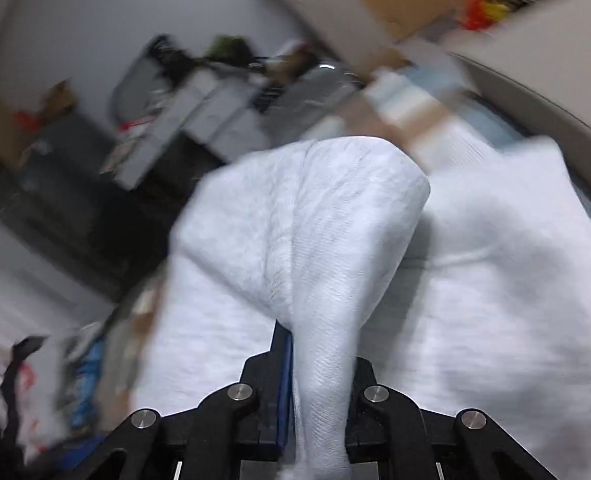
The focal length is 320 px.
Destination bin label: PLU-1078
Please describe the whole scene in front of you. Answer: Your black gripper is holding a fold of white fabric, with more white cloth spread out around it. Behind it is a cluttered room, seen at a tilt, with a light wall and various objects out of focus.
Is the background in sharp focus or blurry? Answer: The background is blurry.
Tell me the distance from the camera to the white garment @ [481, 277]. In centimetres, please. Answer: 13 cm
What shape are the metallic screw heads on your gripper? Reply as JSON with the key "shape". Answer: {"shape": "round"}
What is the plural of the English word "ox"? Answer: Oxen
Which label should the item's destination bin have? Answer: The destination bin should have the label PLU-1078.
